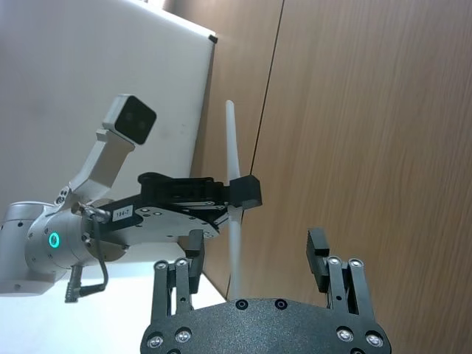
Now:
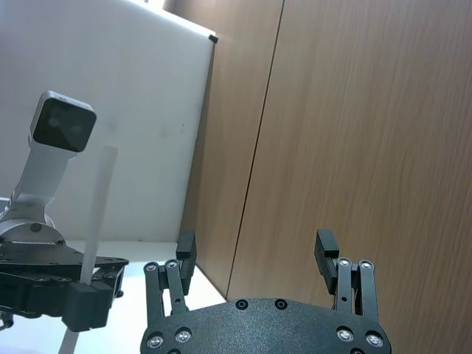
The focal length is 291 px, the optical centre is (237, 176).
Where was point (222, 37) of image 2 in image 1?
[222, 37]
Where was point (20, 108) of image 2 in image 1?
[20, 109]
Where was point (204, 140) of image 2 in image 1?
[204, 140]
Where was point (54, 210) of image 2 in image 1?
hidden
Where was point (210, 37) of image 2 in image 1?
[210, 37]
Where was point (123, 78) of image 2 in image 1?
[123, 79]
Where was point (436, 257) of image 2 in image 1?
[436, 256]
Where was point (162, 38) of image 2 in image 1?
[162, 39]
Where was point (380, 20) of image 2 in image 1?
[379, 19]
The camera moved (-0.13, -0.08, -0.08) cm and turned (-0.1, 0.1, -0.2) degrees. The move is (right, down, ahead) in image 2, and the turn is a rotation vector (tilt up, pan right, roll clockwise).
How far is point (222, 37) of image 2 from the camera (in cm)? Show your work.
Same point in image 1: (222, 37)
Lens distortion: small
With the camera's turn undone = (222, 37) rotated by (0.1, -0.1, 0.2) degrees = (222, 36)
Shift in y = 36 - 37 = -1 px, too small to triangulate
Depth by eye ≈ 79.7 cm
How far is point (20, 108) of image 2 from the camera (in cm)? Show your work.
Same point in image 1: (20, 109)
Lens distortion: small
With the camera's turn undone = (20, 109) rotated by (0.1, -0.1, 0.2) degrees = (19, 108)
Shift in x = 19 - 20 = -1 px, too small to triangulate
Depth by eye ≈ 66.2 cm
